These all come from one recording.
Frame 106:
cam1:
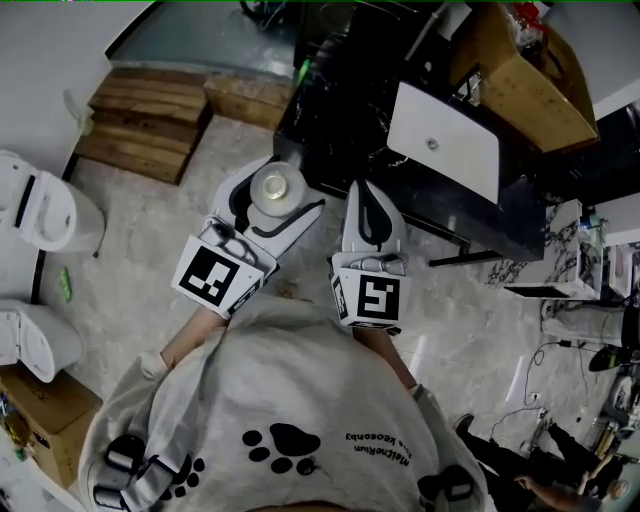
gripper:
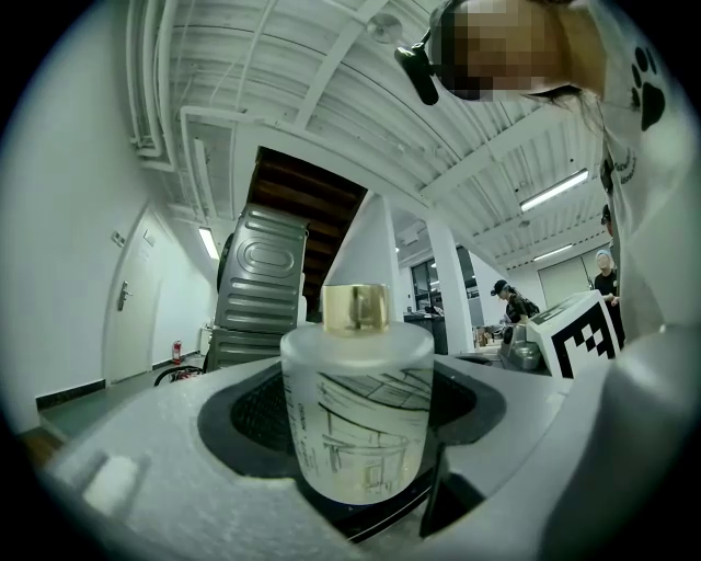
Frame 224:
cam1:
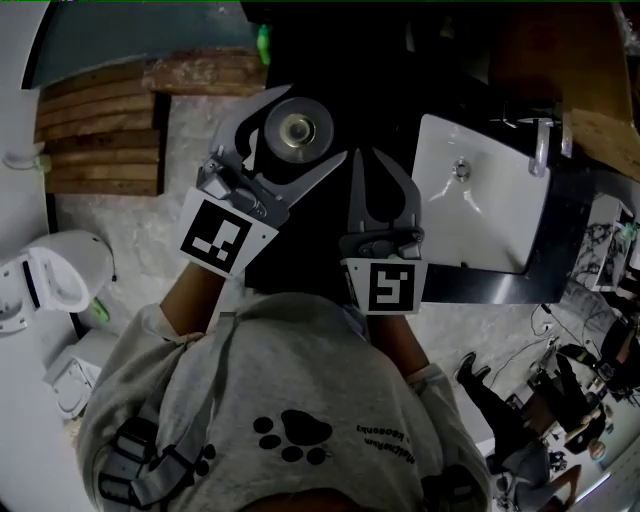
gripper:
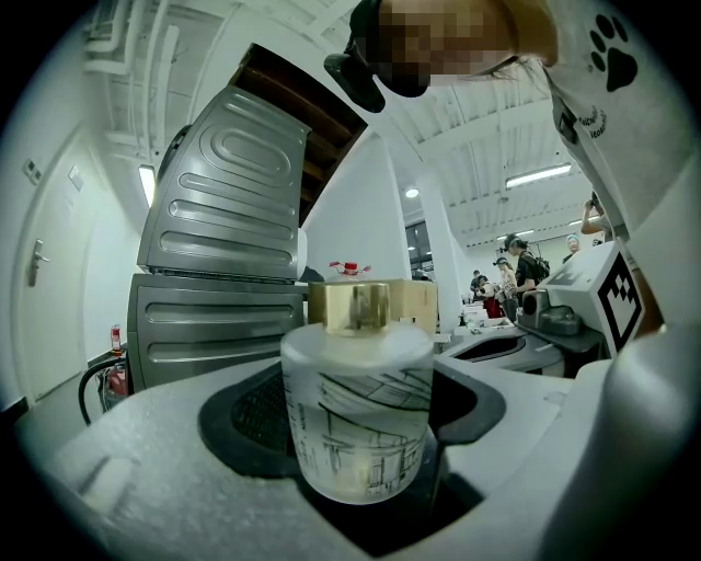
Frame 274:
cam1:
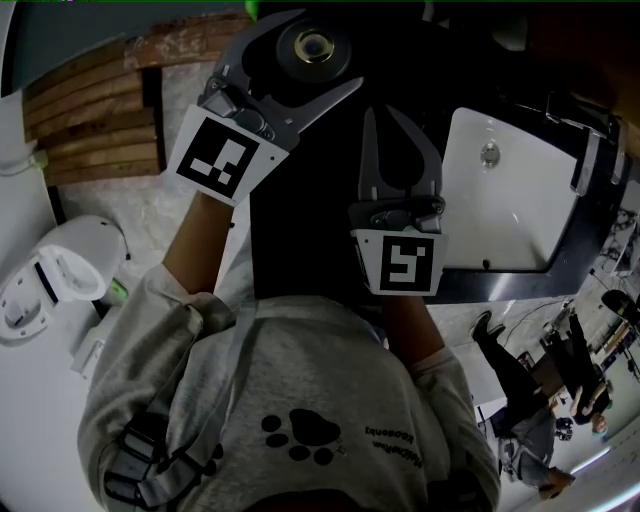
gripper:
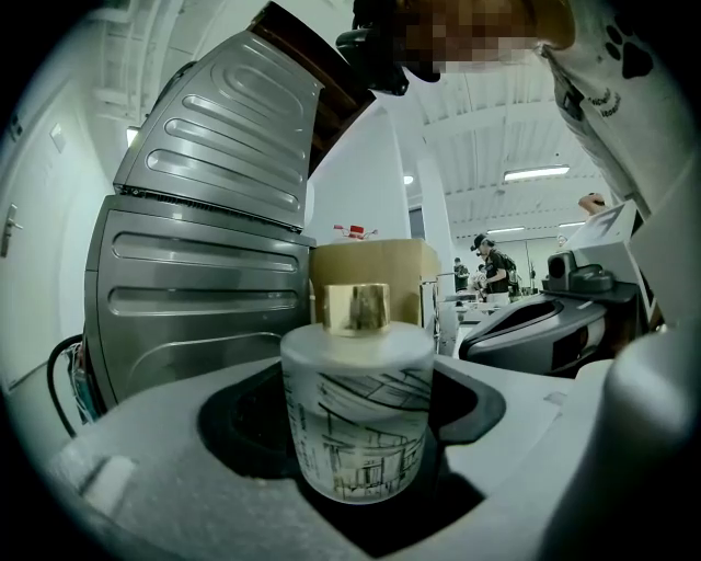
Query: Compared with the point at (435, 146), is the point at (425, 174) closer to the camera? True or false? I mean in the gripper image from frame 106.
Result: false
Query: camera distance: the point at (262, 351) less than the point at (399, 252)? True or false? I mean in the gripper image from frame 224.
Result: true
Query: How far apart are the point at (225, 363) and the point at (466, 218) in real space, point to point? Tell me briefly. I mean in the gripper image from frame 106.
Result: Around 3.47 m.
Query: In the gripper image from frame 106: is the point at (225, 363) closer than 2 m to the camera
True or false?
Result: true
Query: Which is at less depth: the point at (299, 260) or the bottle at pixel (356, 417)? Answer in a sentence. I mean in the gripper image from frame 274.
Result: The bottle at pixel (356, 417) is closer to the camera.
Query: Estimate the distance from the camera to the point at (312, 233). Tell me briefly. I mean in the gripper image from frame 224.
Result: Roughly 1.89 m.
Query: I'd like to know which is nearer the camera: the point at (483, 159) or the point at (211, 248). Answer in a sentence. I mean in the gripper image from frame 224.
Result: The point at (211, 248) is closer.
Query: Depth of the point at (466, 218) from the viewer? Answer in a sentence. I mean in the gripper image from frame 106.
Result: The depth is 2.45 m.
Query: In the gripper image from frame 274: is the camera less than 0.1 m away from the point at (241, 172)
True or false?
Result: false
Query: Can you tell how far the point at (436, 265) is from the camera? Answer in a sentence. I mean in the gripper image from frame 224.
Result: The depth is 1.75 m.
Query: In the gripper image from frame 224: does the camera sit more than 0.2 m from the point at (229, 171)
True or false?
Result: true
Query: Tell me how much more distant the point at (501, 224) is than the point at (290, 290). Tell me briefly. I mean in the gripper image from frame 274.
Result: About 3.60 m.
